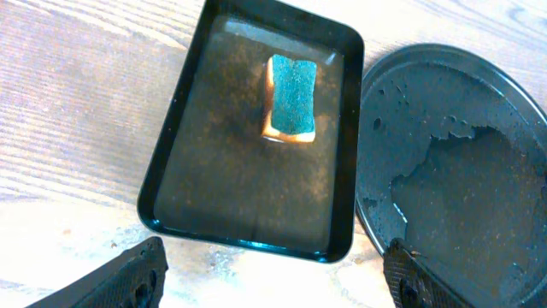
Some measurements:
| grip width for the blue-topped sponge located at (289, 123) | 49 millimetres. |
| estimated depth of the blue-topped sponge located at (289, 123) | 281 millimetres. |
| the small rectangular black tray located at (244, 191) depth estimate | 274 millimetres. |
